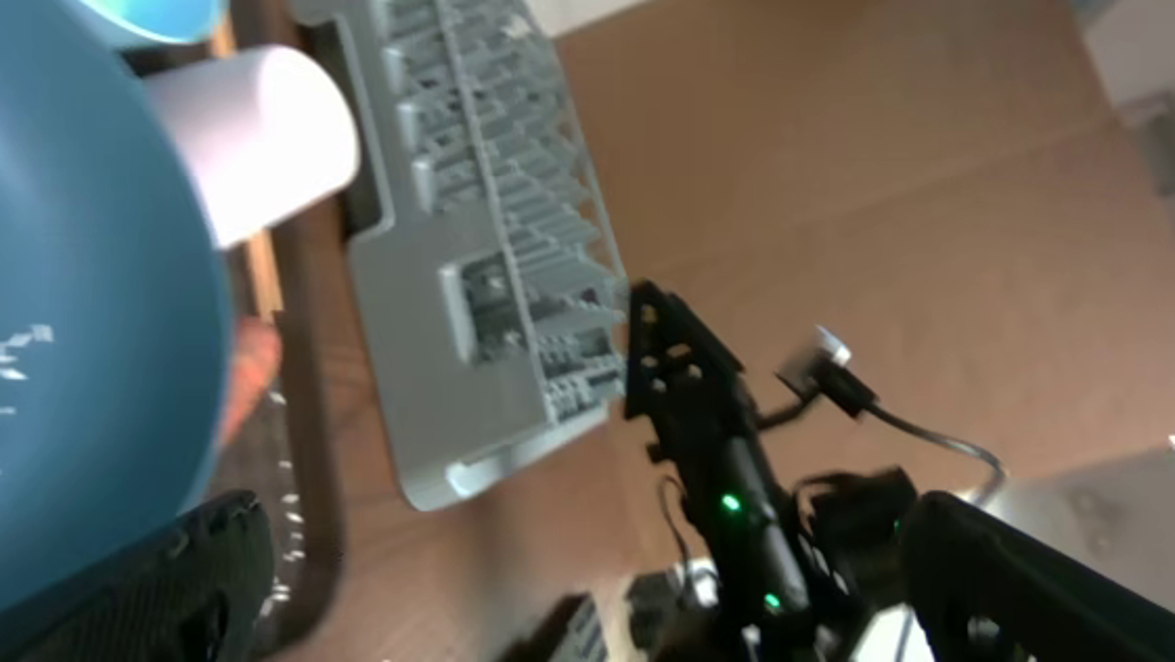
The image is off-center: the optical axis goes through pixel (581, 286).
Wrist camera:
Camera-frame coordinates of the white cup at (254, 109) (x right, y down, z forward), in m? (-0.114, -0.061, 0.234)
